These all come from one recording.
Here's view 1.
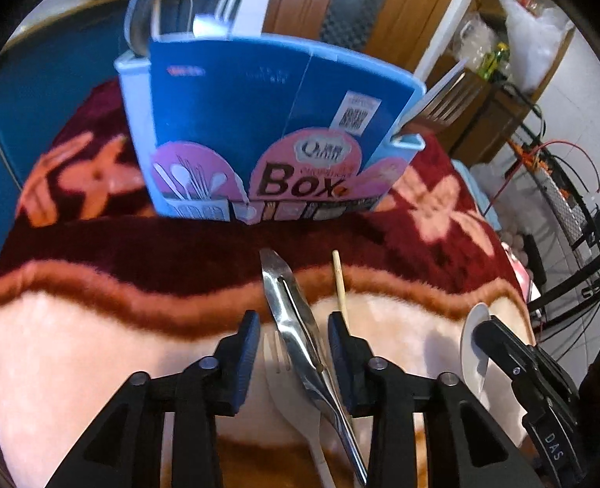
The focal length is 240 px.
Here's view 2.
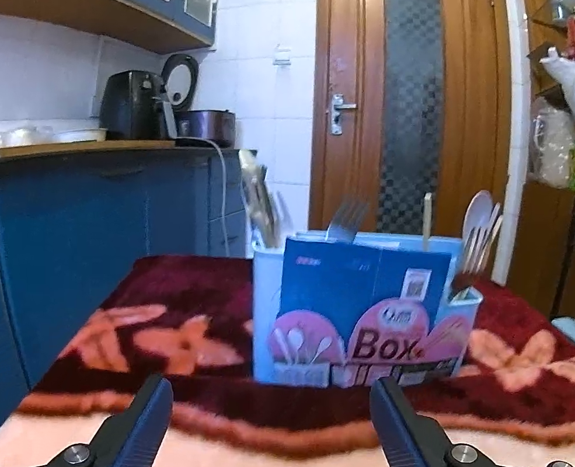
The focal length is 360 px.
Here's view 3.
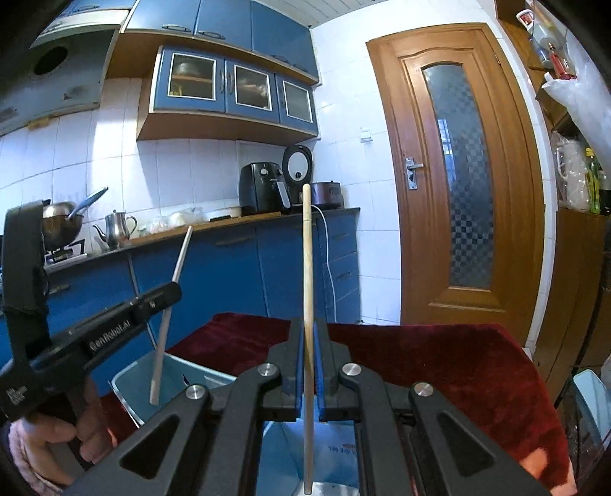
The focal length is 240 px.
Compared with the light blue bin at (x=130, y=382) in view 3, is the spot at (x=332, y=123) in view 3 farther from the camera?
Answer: yes
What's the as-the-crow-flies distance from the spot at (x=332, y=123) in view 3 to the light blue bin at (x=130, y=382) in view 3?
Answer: 64.0 inches
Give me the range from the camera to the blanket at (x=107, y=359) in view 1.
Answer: 3.5 inches
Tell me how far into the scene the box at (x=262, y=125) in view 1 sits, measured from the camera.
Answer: 3.9 inches
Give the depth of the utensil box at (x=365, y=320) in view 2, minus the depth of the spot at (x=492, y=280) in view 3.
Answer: -28.3 inches
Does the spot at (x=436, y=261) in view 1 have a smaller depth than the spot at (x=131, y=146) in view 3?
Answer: yes
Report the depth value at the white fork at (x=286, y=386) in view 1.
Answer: 4.3 inches
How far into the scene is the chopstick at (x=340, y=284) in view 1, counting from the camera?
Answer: 5.8 inches
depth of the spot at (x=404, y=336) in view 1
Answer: 5.6 inches
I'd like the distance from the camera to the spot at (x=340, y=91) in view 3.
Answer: 48.4 inches
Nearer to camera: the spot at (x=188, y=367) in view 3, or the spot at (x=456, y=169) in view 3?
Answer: the spot at (x=188, y=367) in view 3
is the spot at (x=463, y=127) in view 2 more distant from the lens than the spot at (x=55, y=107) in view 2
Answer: yes
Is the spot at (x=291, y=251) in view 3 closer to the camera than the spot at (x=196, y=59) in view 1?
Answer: no
